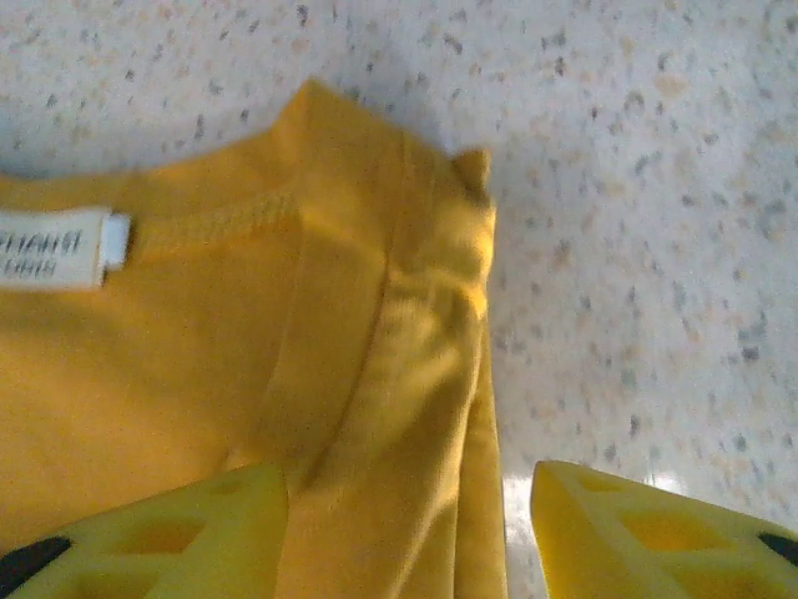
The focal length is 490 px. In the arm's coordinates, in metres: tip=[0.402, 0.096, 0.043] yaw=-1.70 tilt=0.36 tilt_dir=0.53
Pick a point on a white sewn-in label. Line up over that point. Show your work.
White sewn-in label: pixel (51, 250)
Spot straight below the gripper: (418, 461)
Gap right in the image ≈ -0.081 m
Gap up in the image ≈ 0.045 m
Image right, in the arm's axes = (cos(yaw), sin(yaw)) = (cos(-1.70), sin(-1.70)) = (-0.129, -0.992)
Image up, in the arm's axes = (-sin(yaw), cos(yaw)) = (0.992, -0.129)
Move = gap right * image right + gap up * image up = -0.081 * (-0.129, -0.992) + 0.045 * (0.992, -0.129) = (0.055, 0.075) m
New position = tip + move = (0.402, 0.096) + (0.055, 0.075) = (0.457, 0.171) m
Distance to move = sqrt(0.055^2 + 0.075^2) = 0.093 m
Lined up to begin with (within 0.02 m)? 0.093 >= 0.02, so no
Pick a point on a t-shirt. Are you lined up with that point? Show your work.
T-shirt: pixel (256, 325)
Spot straight below the gripper: (418, 461)
Gap right in the image ≈ -0.036 m
Gap up in the image ≈ 0.028 m
Image right, in the arm's axes = (cos(yaw), sin(yaw)) = (cos(-1.70), sin(-1.70)) = (-0.129, -0.992)
Image up, in the arm's axes = (-sin(yaw), cos(yaw)) = (0.992, -0.129)
Move = gap right * image right + gap up * image up = -0.036 * (-0.129, -0.992) + 0.028 * (0.992, -0.129) = (0.032, 0.032) m
New position = tip + move = (0.402, 0.096) + (0.032, 0.032) = (0.434, 0.128) m
Distance to move = sqrt(0.032^2 + 0.032^2) = 0.045 m
Lined up (within 0.02 m)? 0.045 >= 0.02, so no
